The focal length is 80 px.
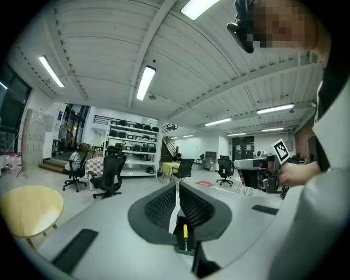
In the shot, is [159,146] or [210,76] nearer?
[210,76]

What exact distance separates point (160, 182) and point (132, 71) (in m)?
3.509

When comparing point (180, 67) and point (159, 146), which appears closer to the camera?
point (180, 67)

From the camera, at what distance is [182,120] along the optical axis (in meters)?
4.680

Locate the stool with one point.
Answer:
(30, 208)

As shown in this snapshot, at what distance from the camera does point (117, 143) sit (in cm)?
263.9

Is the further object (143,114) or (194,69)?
(143,114)

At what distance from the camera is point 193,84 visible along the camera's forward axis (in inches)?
76.13

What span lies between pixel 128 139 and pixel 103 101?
6.828 feet

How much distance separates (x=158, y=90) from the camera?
2273mm

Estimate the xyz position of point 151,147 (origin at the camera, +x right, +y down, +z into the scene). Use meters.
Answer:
(-1.020, 0.220, 3.305)

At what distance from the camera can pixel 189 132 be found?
222.04 inches

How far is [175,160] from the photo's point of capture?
4.462 metres

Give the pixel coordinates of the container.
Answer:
[181,247]

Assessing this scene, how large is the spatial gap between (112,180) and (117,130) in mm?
2443

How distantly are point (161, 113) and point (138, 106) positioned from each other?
3.600 ft

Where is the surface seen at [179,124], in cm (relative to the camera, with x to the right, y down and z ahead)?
(17.0, -98.4, 469.7)

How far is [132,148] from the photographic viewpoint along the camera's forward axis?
2.923m

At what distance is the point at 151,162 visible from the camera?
3.522 m
